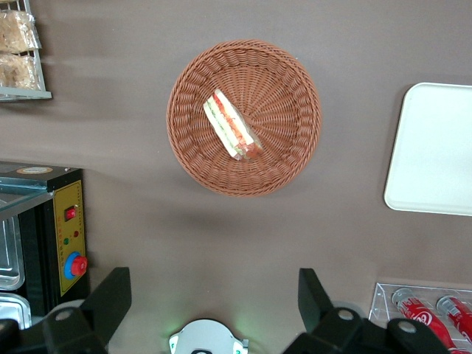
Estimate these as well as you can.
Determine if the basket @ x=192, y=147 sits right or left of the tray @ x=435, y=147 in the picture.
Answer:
left
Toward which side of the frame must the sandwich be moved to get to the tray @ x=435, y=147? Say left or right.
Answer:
right
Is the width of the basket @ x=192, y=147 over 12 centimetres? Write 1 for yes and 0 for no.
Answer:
1
